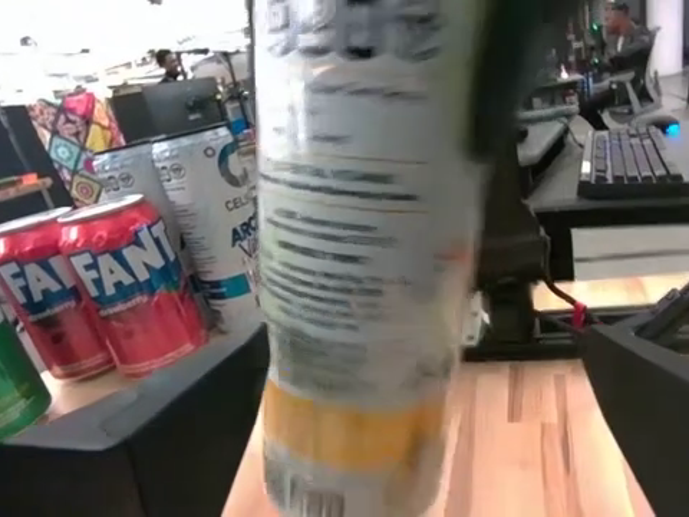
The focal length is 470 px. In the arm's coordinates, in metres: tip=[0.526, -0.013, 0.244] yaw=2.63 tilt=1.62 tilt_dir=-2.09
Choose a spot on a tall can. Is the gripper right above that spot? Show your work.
Tall can: pixel (352, 259)
Where the gripper would land: (428, 343)
Error right in the image ≈ -0.014 m
Error up in the image ≈ -0.004 m
Image right, in the arm's axes = (cos(yaw), sin(yaw)) = (cos(2.63), sin(2.63)) = (-0.872, 0.490)
Image up, in the arm's axes = (-sin(yaw), cos(yaw)) = (-0.490, -0.872)
Move = error right × image right + error up × image up = -0.014 × (-0.872, 0.490) + (-0.004) × (-0.490, -0.872) = (0.014, -0.003) m
New position = tip + move = (0.526, -0.013) + (0.014, -0.003) = (0.540, -0.016) m
Length of the move = √(0.014² + (-0.003)²) = 0.014 m
Lined up (within 0.02 m)? 0.014 < 0.02, so yes
